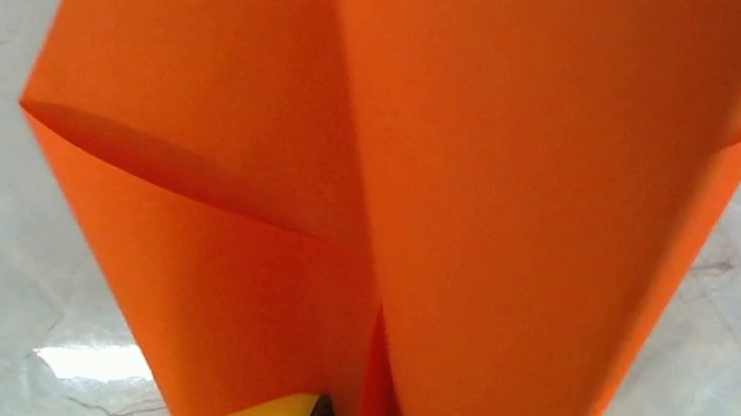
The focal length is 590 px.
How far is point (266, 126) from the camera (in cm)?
7.8
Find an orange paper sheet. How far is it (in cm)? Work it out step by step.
Location: (335, 134)
Edges: (66, 195), (729, 195)
Apparent size = 729 - 66 = 663 px
True size ≈ 9.4 cm
Distance from the camera = focal length * true size / apparent size = 590 * 9.4 / 663 = 8.4 cm
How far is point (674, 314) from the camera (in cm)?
9.1
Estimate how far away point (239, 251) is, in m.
0.082
